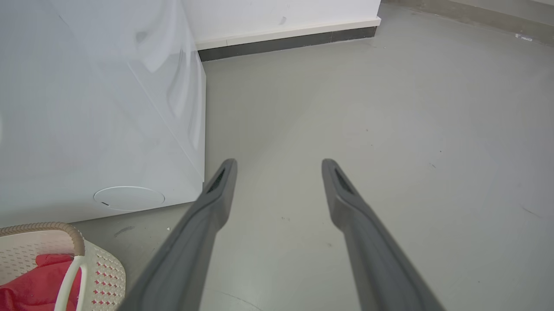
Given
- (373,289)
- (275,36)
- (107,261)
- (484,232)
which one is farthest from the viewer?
(275,36)

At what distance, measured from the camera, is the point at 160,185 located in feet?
1.25

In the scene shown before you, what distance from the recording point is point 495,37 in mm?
834

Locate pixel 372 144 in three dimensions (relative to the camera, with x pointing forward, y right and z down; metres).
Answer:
(0.557, 0.252, -0.022)

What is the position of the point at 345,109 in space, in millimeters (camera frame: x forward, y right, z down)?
(638, 207, -133)

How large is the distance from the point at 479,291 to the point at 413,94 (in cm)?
53.4

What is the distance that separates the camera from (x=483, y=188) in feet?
1.52

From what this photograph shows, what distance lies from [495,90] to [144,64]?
3.172ft

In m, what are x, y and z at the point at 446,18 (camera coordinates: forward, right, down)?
(0.941, 0.778, -0.619)

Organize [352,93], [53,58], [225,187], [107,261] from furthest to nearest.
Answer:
[352,93]
[107,261]
[53,58]
[225,187]

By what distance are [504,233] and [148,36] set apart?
743 millimetres

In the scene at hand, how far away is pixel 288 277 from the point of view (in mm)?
390

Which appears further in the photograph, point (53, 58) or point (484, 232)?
point (484, 232)

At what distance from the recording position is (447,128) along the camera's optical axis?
57.7 centimetres

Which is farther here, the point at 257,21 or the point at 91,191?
the point at 257,21

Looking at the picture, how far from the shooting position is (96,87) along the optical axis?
0.21 meters

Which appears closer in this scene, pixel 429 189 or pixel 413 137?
pixel 429 189

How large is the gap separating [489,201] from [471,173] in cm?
7.2

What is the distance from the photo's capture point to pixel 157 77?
1.084ft

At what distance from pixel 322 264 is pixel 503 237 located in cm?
36.4

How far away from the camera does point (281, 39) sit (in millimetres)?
812

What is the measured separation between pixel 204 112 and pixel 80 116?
0.41 m

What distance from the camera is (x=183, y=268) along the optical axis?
62mm
